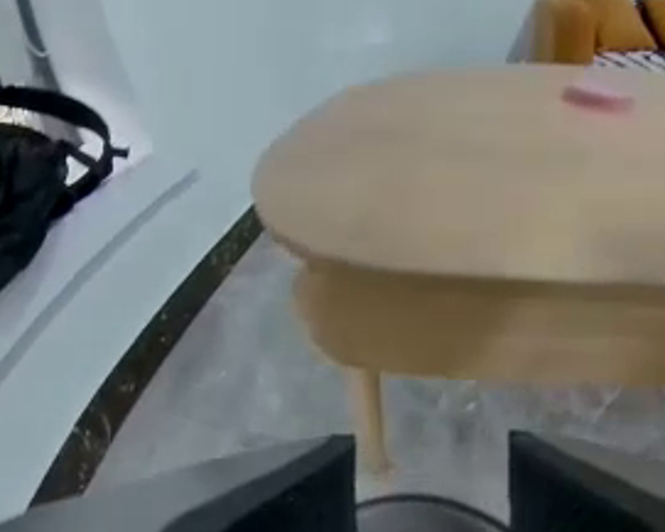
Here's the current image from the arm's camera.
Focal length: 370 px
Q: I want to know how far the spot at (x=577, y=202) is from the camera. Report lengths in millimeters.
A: 208
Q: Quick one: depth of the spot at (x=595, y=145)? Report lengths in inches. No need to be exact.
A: 10
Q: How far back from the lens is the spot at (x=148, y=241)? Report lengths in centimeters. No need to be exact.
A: 79
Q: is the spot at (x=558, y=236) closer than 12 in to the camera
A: yes
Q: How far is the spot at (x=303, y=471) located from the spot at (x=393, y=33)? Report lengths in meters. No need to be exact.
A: 1.59
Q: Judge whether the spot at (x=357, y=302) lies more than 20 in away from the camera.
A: no
